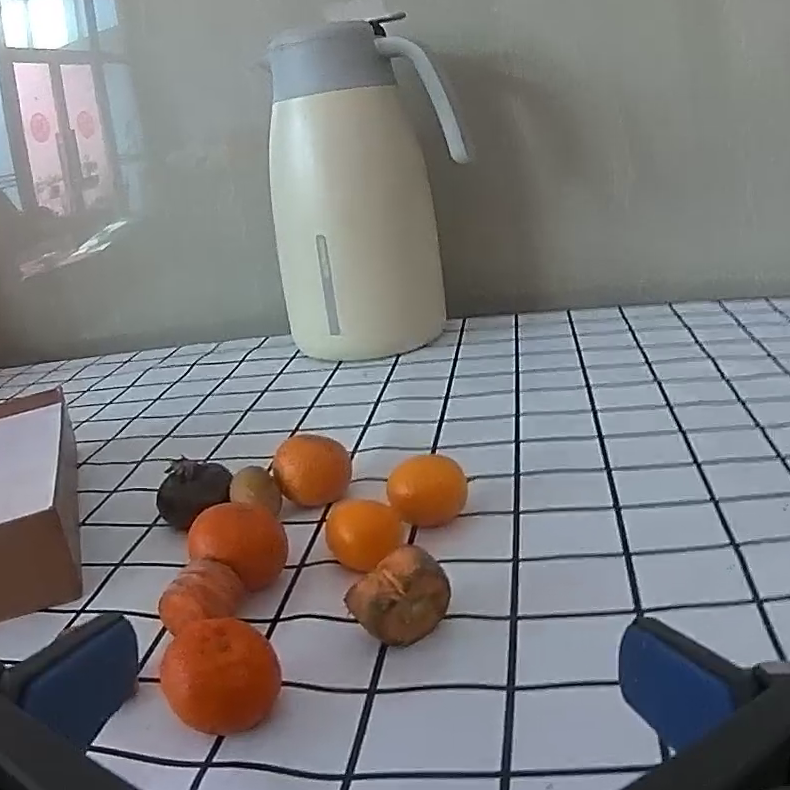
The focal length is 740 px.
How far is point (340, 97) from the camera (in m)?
0.523
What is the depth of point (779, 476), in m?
0.333
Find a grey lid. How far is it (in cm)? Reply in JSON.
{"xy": [324, 58], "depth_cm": 51.3}
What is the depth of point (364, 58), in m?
0.519
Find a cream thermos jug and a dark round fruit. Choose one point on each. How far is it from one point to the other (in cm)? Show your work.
Cream thermos jug: pixel (351, 198), depth ≈ 54.7 cm
Dark round fruit: pixel (190, 486), depth ≈ 36.7 cm
Difference in the image plane ≈ 22.2 cm
Depth difference = 54.7 − 36.7 = 18.0 cm
Straight-line distance = √(difference in the image plane² + depth difference²) = √(22.2² + 18.0²) = 28.6 cm
